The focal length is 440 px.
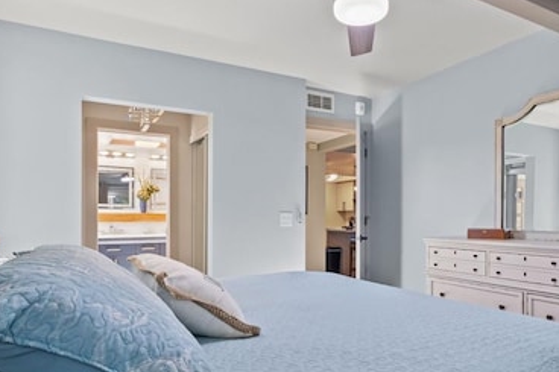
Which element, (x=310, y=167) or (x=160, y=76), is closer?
(x=160, y=76)

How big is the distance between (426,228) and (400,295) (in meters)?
2.56

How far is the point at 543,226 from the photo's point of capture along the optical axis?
3.07 metres

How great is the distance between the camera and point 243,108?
168 inches

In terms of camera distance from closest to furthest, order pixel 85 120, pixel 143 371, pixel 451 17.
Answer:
pixel 143 371 → pixel 451 17 → pixel 85 120

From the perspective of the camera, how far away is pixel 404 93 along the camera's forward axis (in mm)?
4619

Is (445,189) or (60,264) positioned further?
(445,189)

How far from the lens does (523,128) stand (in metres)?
3.31

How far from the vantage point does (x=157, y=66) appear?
3.96 metres

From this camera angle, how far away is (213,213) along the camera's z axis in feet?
13.2

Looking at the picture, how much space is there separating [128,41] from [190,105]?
2.18 feet

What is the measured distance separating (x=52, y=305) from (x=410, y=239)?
4110 millimetres

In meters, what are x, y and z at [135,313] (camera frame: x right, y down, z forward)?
(-0.24, 0.22, 0.77)

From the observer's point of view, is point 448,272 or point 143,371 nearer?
point 143,371

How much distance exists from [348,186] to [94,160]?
655 cm

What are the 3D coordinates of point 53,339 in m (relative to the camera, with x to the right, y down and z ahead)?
(-0.32, 0.22, 0.63)

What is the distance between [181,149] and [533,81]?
154 inches

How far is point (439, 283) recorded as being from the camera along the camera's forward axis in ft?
11.1

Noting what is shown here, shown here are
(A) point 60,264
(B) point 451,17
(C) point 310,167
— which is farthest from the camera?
(C) point 310,167

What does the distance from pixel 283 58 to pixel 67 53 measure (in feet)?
5.53

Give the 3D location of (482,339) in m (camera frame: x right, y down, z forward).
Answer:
(0.57, 0.43, 1.14)

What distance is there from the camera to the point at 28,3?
3.22m

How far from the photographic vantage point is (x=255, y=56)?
396 cm
